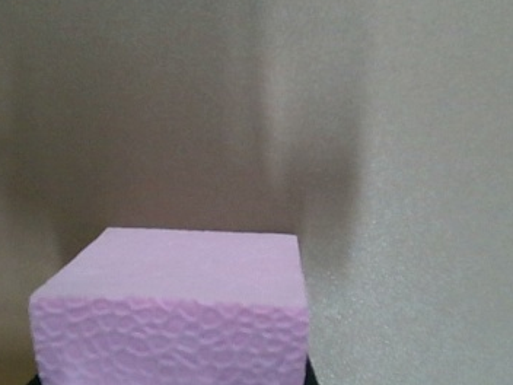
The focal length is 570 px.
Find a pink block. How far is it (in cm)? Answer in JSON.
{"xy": [172, 331], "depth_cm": 11.5}
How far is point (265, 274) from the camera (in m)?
0.130
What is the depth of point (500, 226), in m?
0.170
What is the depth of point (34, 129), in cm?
17.2
